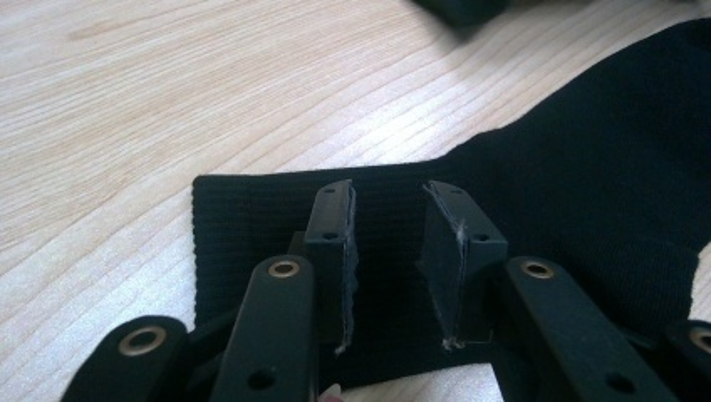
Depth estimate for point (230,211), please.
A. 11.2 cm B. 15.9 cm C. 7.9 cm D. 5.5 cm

A.

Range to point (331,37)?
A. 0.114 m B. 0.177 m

B.

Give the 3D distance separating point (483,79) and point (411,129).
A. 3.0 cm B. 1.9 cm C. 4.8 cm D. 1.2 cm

C.

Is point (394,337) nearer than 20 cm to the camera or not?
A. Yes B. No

A.

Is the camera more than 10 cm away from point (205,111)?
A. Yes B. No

A.

